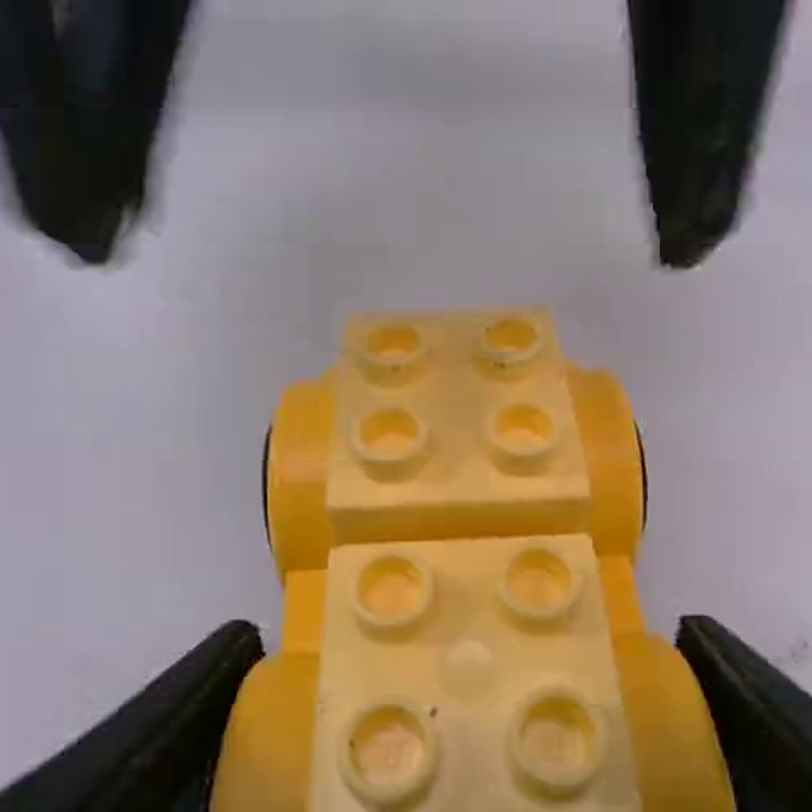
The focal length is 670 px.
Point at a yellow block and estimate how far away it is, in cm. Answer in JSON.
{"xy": [472, 689], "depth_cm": 6.6}
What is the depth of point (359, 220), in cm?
18.9
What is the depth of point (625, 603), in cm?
8.3
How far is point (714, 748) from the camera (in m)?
0.068
